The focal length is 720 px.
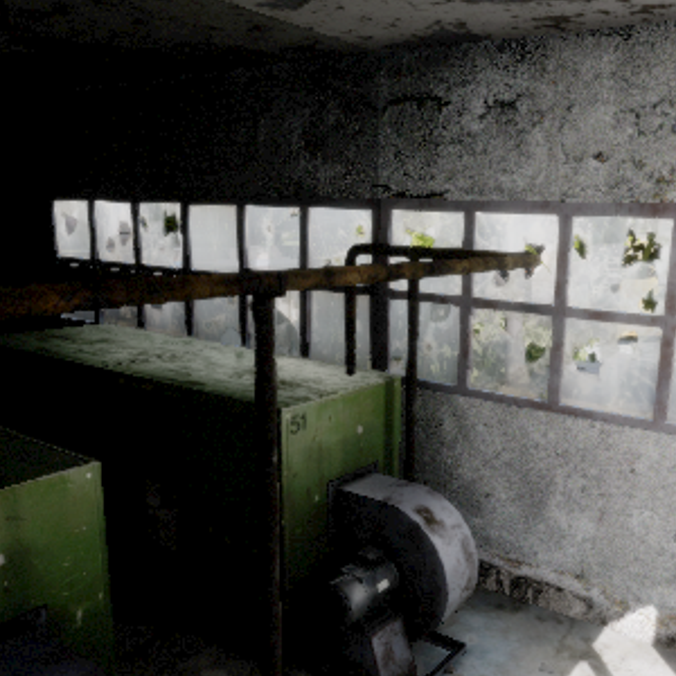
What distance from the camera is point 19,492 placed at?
17.5 ft

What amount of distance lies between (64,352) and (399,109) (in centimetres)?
539

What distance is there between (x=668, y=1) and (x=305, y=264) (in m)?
5.94

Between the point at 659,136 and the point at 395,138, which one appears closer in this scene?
the point at 659,136

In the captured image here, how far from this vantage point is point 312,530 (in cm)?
777

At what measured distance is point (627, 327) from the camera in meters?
28.0

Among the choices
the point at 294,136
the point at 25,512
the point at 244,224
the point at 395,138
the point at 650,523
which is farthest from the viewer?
the point at 244,224

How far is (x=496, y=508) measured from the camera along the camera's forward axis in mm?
9137

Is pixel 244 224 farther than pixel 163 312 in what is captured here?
No

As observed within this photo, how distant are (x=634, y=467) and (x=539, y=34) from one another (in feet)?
16.4

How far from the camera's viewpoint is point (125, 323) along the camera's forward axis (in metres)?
22.0

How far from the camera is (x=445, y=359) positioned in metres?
24.3

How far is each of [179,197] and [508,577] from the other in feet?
26.1

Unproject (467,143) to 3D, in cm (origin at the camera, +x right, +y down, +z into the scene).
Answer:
(163, -235, 881)

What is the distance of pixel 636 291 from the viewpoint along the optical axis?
27834 millimetres

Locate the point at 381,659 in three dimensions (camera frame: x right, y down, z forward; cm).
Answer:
(48, 328, 715)

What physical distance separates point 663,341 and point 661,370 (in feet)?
1.08

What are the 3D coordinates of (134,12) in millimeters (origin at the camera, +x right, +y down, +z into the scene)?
(-2081, -3430, 8298)

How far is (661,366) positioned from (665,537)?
1986 mm

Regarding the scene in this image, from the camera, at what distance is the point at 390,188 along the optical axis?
9630 mm

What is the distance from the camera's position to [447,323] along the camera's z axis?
28561 mm

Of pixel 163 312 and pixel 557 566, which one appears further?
pixel 163 312

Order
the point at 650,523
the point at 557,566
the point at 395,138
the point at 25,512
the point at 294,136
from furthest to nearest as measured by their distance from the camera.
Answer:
the point at 294,136, the point at 395,138, the point at 557,566, the point at 650,523, the point at 25,512
